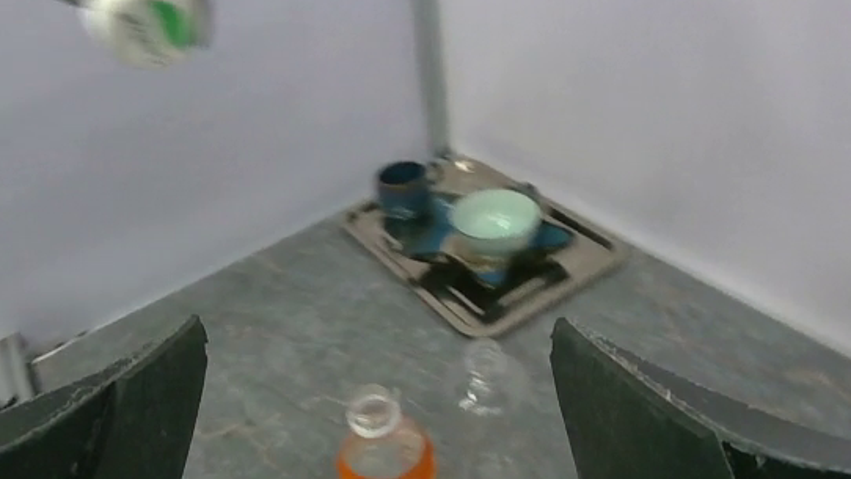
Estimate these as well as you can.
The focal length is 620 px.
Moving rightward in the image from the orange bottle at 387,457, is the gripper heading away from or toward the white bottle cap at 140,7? Away from.
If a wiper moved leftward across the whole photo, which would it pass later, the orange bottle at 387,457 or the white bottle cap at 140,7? The white bottle cap.
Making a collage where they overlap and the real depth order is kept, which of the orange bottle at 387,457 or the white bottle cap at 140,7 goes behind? The orange bottle.
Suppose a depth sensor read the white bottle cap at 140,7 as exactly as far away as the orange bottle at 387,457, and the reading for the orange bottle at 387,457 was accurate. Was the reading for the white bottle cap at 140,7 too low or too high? Too high.
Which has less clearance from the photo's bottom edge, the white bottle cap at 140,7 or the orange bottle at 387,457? The orange bottle.
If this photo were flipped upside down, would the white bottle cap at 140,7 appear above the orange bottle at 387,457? No.
